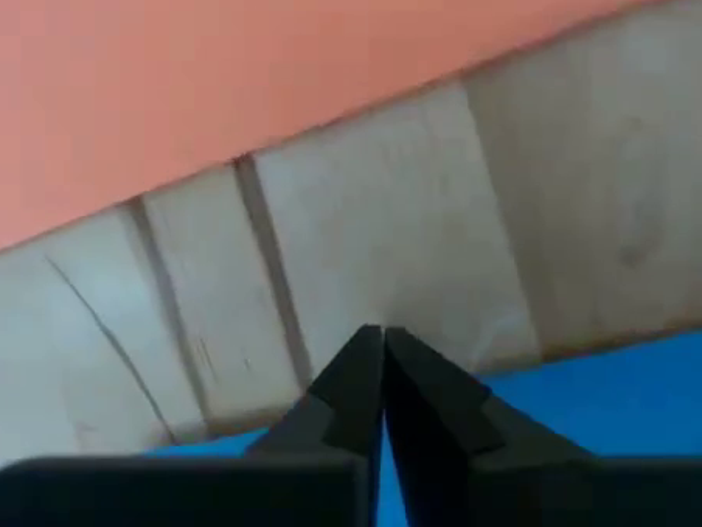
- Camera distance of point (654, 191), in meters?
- Roughly 0.093 meters.
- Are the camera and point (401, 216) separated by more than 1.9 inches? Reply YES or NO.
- YES
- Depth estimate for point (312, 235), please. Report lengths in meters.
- Approximately 0.114 meters.
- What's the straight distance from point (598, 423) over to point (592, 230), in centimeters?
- I'd say 4.0 centimeters.
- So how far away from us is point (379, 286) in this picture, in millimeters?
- Approximately 113 millimeters.
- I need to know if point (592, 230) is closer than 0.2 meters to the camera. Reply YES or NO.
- YES
